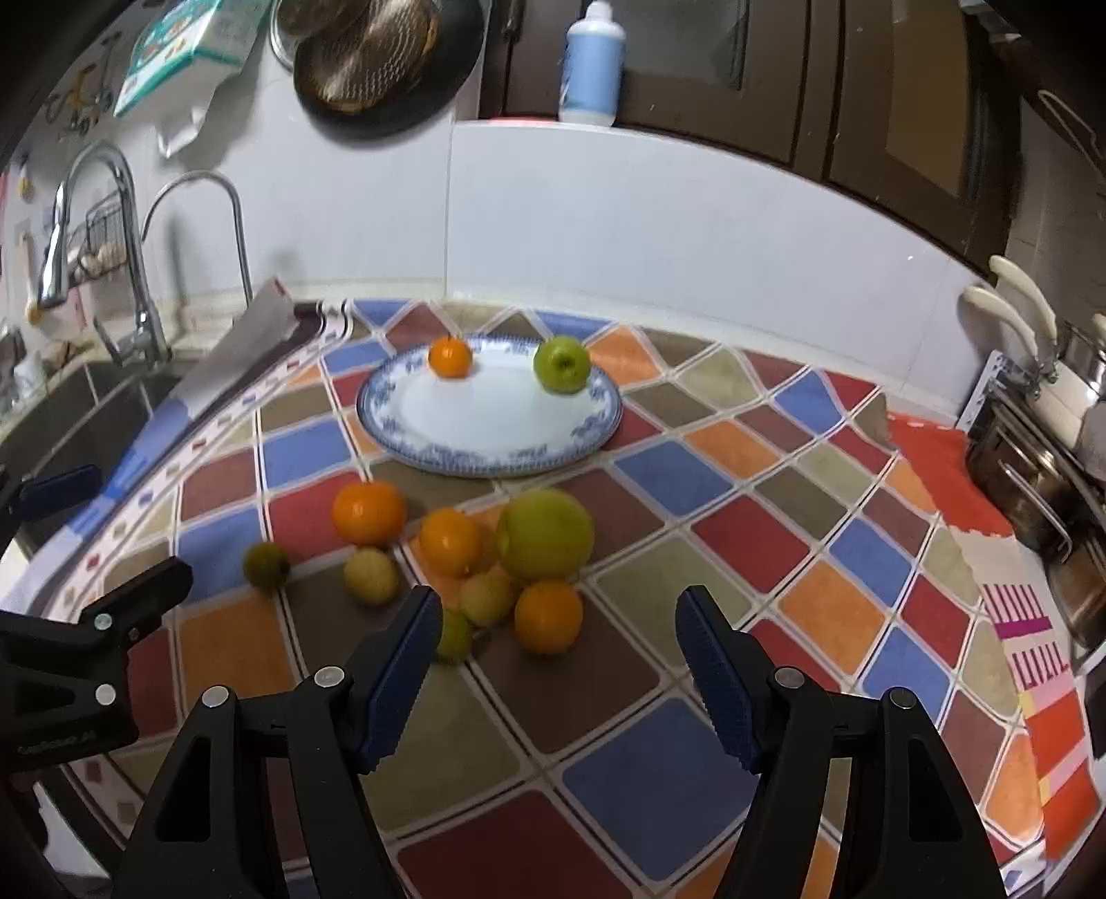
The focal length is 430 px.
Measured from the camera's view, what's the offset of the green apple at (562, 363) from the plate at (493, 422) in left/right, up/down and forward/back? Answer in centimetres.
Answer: Right by 5.4 cm / up by 5.2 cm / forward by 1.9 cm
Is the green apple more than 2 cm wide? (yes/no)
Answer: Yes
